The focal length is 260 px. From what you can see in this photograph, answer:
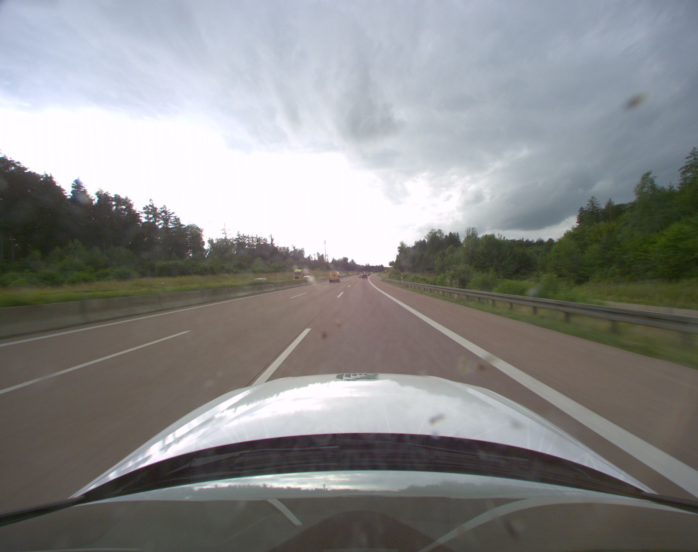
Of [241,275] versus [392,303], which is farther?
[241,275]

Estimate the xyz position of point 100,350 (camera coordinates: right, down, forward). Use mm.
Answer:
(-5482, 1618, 5650)

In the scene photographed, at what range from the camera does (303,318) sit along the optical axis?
963 cm

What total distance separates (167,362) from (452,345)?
18.3ft

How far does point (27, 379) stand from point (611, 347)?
33.9 feet

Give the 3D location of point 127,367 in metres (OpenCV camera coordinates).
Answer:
(-3.90, 1.58, 4.49)

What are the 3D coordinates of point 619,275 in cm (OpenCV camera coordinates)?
(3262, 18, 3206)

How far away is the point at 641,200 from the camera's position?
37.0 m

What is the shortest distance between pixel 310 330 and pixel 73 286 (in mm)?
41929

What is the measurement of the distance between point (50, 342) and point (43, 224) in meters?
104

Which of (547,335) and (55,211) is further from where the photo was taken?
(55,211)

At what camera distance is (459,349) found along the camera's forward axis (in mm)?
5275

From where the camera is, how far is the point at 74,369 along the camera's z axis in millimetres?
4505

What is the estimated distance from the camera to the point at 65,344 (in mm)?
6268

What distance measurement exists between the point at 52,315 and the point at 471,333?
12.7m

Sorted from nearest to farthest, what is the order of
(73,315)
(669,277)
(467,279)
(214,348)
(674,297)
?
1. (214,348)
2. (73,315)
3. (467,279)
4. (674,297)
5. (669,277)

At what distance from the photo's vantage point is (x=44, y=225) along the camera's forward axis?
73876 millimetres

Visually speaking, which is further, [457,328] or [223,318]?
[223,318]

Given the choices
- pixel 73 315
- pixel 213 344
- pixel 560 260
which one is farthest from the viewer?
pixel 560 260

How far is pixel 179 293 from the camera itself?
14336mm

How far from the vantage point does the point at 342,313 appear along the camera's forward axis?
10.6 metres

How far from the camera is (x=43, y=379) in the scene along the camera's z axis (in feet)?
13.2

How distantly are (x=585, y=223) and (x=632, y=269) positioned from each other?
31.3 metres
